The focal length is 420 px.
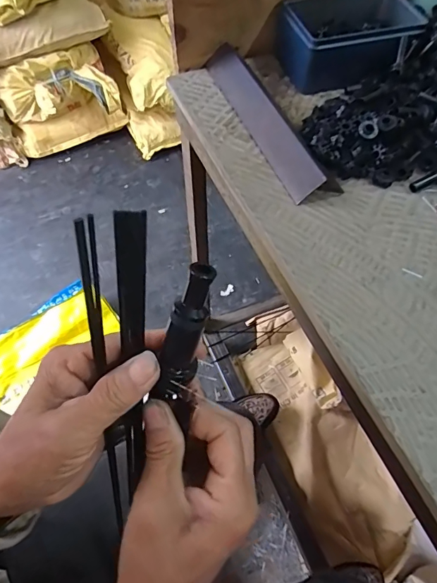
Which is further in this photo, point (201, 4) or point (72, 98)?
point (72, 98)

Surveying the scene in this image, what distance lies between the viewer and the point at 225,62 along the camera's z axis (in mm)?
492

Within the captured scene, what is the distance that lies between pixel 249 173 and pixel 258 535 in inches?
33.77

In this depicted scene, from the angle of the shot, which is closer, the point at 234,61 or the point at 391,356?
the point at 391,356

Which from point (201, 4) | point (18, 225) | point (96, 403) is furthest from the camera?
point (18, 225)

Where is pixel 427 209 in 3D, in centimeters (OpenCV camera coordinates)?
(19.8, -7.7, 39.7)

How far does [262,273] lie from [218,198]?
0.377 meters

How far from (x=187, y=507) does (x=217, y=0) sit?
488 mm

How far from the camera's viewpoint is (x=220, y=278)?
132.1cm

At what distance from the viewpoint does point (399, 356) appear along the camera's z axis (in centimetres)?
31.5

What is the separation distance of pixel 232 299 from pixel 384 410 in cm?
99.9

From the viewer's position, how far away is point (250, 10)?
1.563ft

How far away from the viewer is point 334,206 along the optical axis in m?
0.394

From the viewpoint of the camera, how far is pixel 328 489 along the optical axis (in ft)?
2.938

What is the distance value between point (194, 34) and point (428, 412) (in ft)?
1.493

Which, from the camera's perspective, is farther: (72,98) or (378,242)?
(72,98)

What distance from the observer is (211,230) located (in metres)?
1.449

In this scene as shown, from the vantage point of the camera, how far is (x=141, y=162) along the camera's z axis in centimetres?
161.4

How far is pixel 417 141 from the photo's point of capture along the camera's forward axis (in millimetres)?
423

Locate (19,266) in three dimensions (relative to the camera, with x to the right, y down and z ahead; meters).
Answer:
(-0.644, -0.082, 1.358)

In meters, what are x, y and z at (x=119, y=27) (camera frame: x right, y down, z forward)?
(-0.380, -1.014, 1.596)

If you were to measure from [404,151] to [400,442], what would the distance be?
28.1cm

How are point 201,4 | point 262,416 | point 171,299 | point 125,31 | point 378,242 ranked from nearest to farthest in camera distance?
point 378,242, point 201,4, point 262,416, point 171,299, point 125,31
